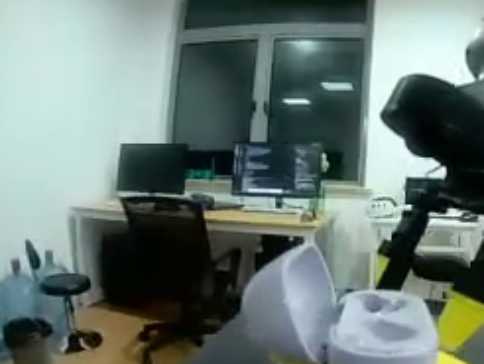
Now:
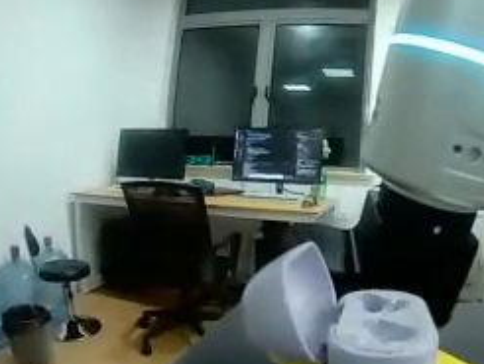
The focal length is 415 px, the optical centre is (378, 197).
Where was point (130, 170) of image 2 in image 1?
[130, 184]
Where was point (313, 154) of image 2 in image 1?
[312, 168]
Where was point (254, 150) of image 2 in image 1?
[253, 165]
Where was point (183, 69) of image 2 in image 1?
[183, 84]
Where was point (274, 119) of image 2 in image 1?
[273, 133]
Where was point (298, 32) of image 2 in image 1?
[296, 46]
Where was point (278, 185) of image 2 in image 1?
[277, 200]
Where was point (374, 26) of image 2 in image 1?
[372, 40]
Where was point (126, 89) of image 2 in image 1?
[125, 104]
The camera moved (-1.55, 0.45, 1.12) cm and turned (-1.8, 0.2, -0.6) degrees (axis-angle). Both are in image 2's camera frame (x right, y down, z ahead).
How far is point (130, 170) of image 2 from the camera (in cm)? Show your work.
Match in image 1: (130, 184)
Lens distortion: too large to triangulate
Estimated depth: about 246.6 cm
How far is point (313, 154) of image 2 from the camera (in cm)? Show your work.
Match in image 1: (312, 168)
Lens distortion: small
Without the rotation = (312, 168) rotated by (1.8, -0.2, 0.6) degrees = (311, 154)
Parallax in x = 311 - 313 = -2 px, too small to triangulate
Estimated depth: about 251.8 cm
